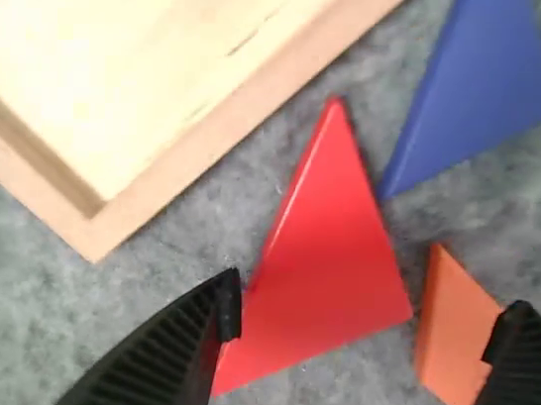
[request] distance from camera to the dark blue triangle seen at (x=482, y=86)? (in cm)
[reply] Maybe 11cm.
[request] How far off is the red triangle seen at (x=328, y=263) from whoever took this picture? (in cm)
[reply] It's about 12cm away.
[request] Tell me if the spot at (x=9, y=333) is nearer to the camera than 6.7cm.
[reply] no
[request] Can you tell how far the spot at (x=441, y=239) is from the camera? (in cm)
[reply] Roughly 13cm.
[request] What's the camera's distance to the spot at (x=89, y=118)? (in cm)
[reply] Roughly 12cm from the viewpoint.
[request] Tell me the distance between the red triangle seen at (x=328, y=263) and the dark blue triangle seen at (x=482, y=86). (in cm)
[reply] ~6cm
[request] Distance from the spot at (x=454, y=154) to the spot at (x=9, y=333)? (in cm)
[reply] roughly 14cm
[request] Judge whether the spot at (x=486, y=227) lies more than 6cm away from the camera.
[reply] yes
